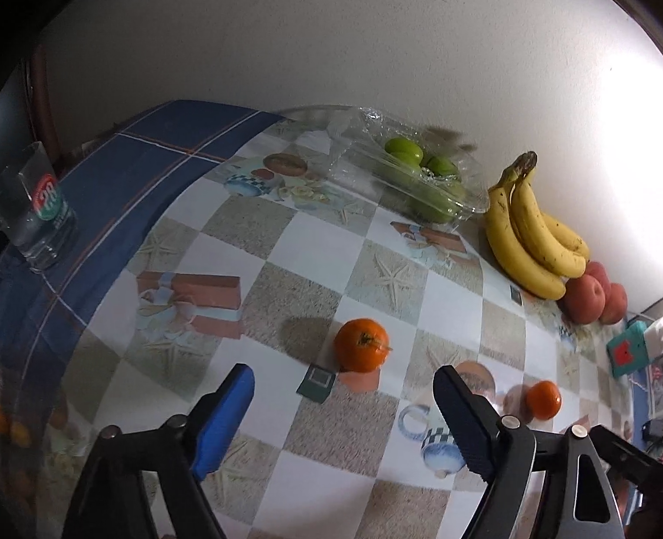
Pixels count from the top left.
deeper object, the surface at <509, 248> vs the surface at <319, 377>:
The surface at <509, 248>
farther from viewpoint the surface at <475, 418> vs the surface at <424, 450>:
The surface at <424, 450>
the surface at <494, 432> observed depth:
5.6 cm
the surface at <306, 281> vs the surface at <180, 177> farther:
The surface at <180, 177>
